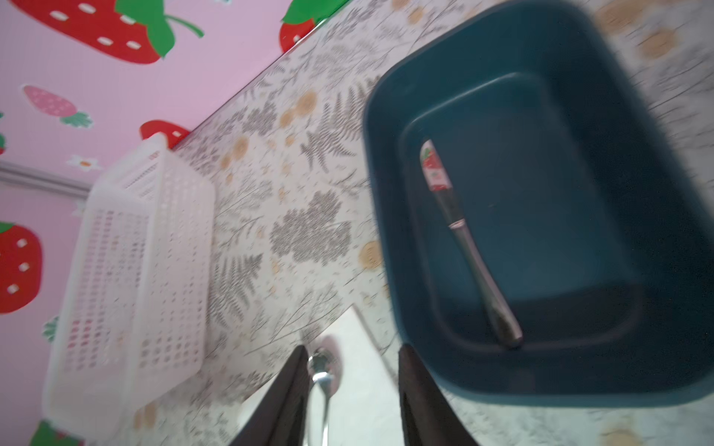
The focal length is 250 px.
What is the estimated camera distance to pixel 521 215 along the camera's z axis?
205 millimetres

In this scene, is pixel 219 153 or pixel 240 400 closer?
pixel 240 400

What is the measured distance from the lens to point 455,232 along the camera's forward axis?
8.89 inches

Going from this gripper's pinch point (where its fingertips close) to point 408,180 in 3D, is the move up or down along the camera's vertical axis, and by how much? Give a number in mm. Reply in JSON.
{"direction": "up", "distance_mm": 86}

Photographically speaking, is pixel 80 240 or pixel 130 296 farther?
pixel 130 296

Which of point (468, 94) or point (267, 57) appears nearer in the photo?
point (468, 94)

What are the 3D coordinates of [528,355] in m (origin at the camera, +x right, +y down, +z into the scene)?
(0.128, 0.094, 0.182)

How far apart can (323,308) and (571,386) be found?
21.3 centimetres

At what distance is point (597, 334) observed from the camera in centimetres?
16.7

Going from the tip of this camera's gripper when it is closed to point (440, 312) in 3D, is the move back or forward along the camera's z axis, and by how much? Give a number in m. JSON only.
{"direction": "forward", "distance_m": 0.123}

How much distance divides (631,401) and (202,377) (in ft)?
1.460

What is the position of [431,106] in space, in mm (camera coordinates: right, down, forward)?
(81, -108, 258)

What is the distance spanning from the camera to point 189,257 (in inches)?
14.25

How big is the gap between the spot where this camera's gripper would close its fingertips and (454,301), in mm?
151

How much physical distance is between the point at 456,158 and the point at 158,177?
369 mm

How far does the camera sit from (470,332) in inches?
8.06

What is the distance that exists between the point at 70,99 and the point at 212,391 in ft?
1.804

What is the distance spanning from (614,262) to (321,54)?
402mm

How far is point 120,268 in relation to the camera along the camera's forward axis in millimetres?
458

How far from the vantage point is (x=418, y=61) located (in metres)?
0.217

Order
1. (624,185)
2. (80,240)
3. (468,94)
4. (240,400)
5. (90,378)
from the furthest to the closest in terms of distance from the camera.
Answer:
1. (80,240)
2. (90,378)
3. (240,400)
4. (468,94)
5. (624,185)

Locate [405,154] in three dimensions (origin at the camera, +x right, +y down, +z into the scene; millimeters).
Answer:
(56, -63, 266)

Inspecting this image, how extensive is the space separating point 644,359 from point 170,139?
77.0 centimetres

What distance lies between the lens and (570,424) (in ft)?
0.558

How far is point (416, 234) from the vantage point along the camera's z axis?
24.2 centimetres

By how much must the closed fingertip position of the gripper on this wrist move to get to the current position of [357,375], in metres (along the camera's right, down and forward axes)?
(0.005, 0.096, 0.153)

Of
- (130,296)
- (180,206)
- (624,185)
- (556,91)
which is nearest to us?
(624,185)
